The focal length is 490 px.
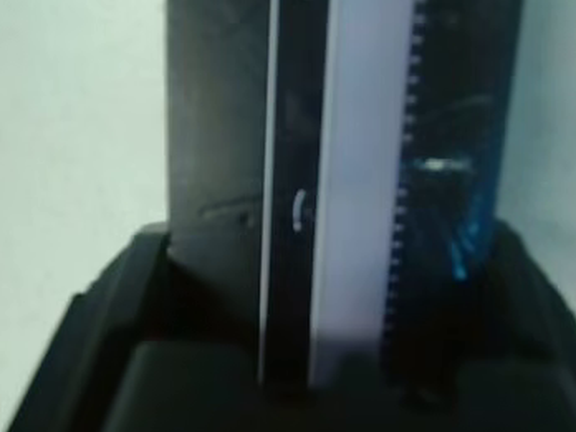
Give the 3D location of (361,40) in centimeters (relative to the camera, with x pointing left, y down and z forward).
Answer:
(-1.1, -2.7, 7.8)

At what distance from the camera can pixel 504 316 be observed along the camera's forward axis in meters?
0.076

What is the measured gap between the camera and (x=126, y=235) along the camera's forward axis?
0.542 feet

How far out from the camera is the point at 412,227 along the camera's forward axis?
0.083 metres

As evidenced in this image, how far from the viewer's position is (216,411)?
5.0 cm

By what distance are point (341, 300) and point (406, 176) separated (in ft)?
0.079

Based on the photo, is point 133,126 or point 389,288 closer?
point 389,288

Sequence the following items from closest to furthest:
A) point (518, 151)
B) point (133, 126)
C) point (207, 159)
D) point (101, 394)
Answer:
point (101, 394), point (207, 159), point (518, 151), point (133, 126)

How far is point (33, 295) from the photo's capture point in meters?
0.186

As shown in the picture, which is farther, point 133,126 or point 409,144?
point 133,126

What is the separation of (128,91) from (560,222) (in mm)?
127

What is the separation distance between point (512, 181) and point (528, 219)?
1.1cm

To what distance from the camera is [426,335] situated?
0.282ft

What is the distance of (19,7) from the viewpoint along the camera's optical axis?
154 millimetres

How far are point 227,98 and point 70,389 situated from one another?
0.168ft

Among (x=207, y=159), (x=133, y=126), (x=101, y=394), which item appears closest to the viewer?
(x=101, y=394)

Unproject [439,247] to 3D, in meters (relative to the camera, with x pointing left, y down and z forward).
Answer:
(-0.026, 0.005, 0.084)

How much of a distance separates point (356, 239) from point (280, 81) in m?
0.028

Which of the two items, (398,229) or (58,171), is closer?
(398,229)

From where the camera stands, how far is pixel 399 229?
0.083m

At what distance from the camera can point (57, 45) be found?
0.154 m

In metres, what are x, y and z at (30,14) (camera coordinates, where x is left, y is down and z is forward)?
(0.075, -0.059, 0.154)
